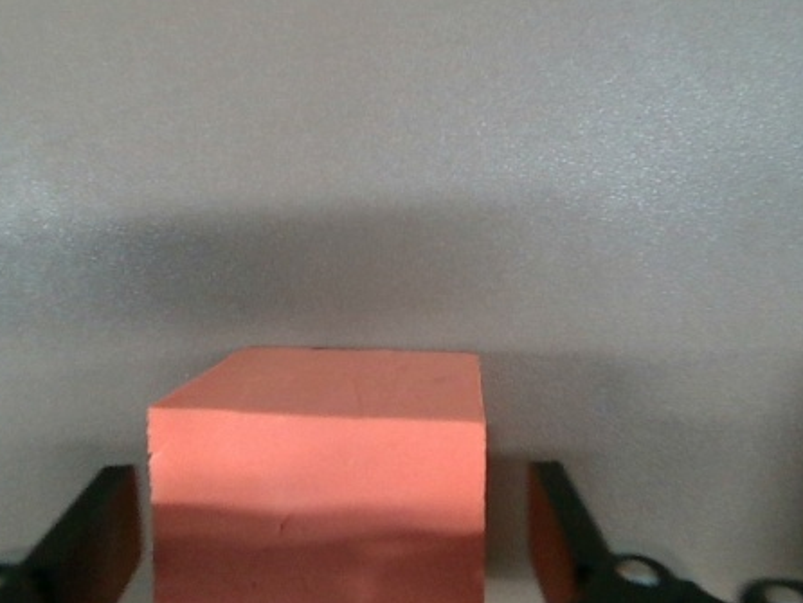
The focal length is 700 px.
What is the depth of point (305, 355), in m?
0.176
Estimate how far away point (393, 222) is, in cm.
18.1
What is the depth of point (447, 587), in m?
0.122
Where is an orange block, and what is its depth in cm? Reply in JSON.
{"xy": [317, 474], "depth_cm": 12.4}
